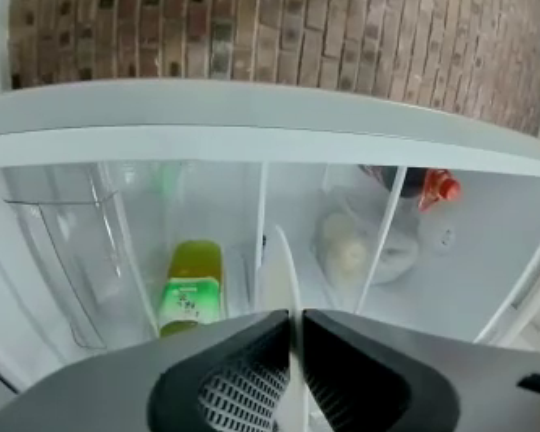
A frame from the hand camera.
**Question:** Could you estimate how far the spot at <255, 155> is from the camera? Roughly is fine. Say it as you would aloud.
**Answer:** twelve centimetres

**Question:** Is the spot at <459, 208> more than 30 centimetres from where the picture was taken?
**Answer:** yes

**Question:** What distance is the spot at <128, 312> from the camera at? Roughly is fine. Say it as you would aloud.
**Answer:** thirty-three centimetres

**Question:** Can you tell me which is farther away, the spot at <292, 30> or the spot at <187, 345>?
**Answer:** the spot at <292, 30>

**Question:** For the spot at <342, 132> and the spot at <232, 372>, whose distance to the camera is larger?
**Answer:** the spot at <342, 132>

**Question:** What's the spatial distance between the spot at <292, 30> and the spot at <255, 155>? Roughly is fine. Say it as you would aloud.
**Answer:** sixty centimetres

